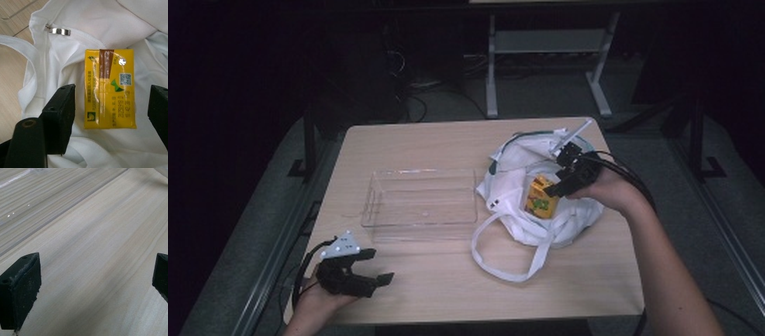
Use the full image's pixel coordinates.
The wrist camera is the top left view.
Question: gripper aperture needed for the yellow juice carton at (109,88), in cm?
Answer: 3.7

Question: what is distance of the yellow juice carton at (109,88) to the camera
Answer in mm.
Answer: 114

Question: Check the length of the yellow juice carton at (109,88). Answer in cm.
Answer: 6.0

